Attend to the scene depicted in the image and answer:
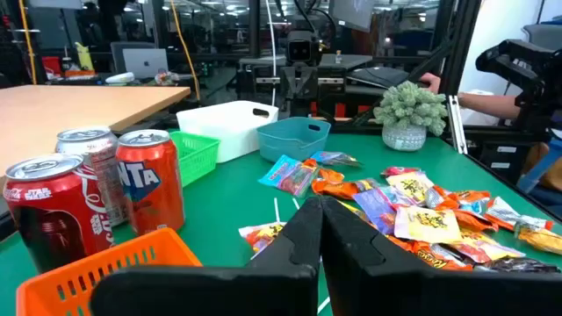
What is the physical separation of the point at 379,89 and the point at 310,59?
1.772 feet

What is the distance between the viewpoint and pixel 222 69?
3404mm

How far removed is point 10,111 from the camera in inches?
32.86

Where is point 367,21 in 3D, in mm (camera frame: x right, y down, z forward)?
(341, -567, 1149)

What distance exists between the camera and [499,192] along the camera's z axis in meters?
0.468

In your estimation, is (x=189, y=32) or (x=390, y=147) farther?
(x=189, y=32)

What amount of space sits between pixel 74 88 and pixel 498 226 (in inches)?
58.35

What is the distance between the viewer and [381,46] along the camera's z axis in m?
3.571

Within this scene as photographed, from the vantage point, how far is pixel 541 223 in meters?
0.359

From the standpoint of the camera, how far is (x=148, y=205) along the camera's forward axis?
0.319m

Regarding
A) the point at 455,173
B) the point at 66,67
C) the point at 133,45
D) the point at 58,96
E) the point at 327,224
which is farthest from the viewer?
the point at 133,45

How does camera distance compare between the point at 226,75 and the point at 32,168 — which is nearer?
the point at 32,168

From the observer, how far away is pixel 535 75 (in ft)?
2.282

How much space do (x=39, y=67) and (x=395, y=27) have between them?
3.526 m

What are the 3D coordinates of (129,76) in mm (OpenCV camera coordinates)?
(-1091, -595, 2000)

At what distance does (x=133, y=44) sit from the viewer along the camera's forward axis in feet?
8.540

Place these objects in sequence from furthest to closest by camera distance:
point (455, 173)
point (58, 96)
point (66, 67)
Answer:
point (66, 67) > point (58, 96) > point (455, 173)

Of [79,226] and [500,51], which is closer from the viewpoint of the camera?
[79,226]

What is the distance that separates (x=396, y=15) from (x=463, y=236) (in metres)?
3.749

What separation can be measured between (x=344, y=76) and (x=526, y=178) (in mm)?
879

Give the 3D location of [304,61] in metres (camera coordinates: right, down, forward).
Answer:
(0.041, -0.196, 0.558)

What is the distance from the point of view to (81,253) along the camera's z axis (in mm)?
259

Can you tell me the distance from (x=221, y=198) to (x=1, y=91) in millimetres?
1254
